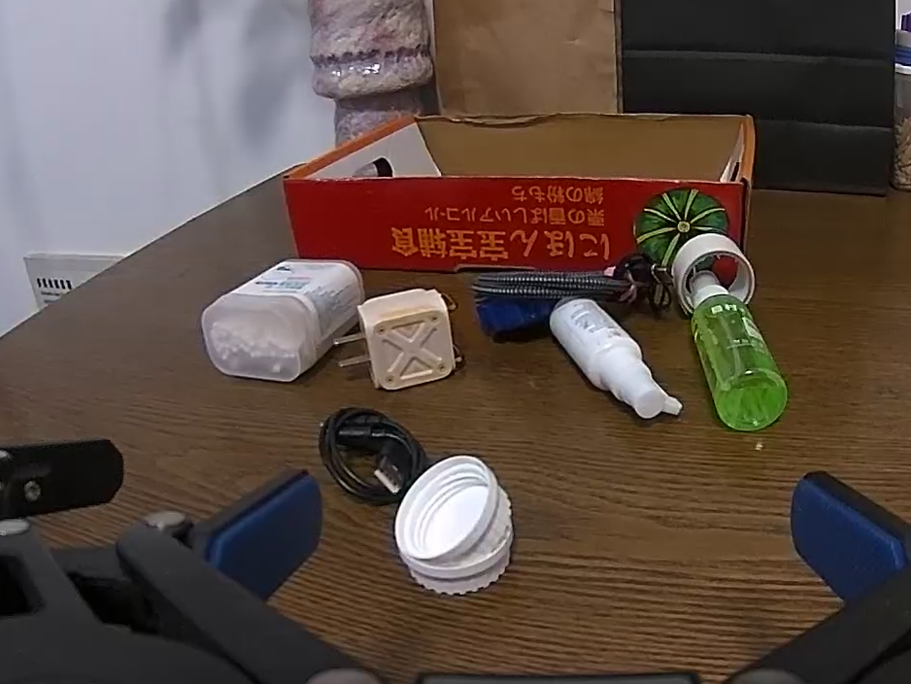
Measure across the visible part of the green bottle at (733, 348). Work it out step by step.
Real size ≈ 3.1 cm
Opposite edges: (702, 364), (762, 334)
Apparent size = sqrt((762 - 702)^2 + (364 - 334)^2) = 67 px
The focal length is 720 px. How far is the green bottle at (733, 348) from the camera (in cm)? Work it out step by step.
Depth = focal length * real size / apparent size = 720 * 3.1 / 67 = 33.3 cm
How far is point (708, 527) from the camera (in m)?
0.258
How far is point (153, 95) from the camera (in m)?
0.919
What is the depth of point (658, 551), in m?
0.249
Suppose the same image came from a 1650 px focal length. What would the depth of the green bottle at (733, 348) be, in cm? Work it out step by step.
Depth = focal length * real size / apparent size = 1650 * 3.1 / 67 = 76.3 cm
